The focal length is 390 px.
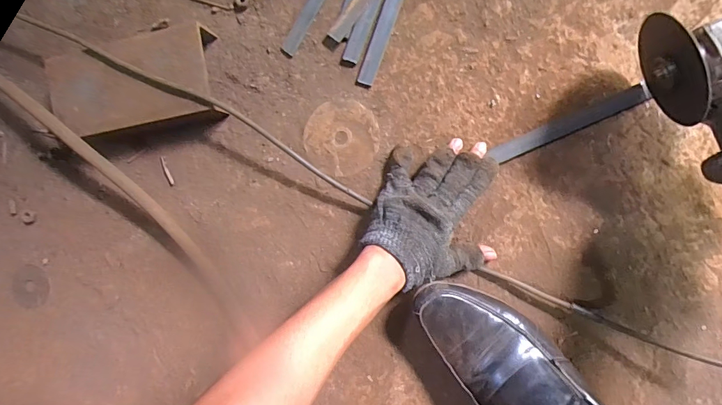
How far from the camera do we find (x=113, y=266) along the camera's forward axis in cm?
54.9

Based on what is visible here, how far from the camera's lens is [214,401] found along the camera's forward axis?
266 millimetres

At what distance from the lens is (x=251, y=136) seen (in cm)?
49.5

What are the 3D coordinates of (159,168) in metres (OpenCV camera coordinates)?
(-0.268, -0.046, 0.525)

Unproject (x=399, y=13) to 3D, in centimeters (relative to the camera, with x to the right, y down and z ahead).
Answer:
(4.4, -21.8, 45.3)

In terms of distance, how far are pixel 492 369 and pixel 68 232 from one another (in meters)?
0.593

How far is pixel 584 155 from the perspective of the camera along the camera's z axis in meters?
0.429

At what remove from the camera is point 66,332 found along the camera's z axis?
565 millimetres

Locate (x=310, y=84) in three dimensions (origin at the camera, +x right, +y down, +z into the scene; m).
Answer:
(-0.062, -0.144, 0.480)

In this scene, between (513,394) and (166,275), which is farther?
(166,275)

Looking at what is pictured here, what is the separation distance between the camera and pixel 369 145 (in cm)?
46.6

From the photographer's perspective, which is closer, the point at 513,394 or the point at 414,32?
the point at 513,394

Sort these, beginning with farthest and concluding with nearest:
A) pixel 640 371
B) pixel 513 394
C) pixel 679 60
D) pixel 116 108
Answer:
1. pixel 116 108
2. pixel 640 371
3. pixel 513 394
4. pixel 679 60

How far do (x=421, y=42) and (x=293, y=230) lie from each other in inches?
10.67

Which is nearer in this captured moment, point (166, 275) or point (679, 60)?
point (679, 60)

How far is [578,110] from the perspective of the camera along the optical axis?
42.9cm

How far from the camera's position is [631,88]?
41.6cm

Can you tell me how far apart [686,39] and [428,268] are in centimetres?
29.3

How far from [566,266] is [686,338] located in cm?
14.3

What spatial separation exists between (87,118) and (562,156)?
57.9 cm

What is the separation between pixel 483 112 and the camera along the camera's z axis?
1.455ft

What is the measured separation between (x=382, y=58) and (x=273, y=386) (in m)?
0.359

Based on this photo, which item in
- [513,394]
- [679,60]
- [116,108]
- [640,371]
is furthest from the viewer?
[116,108]
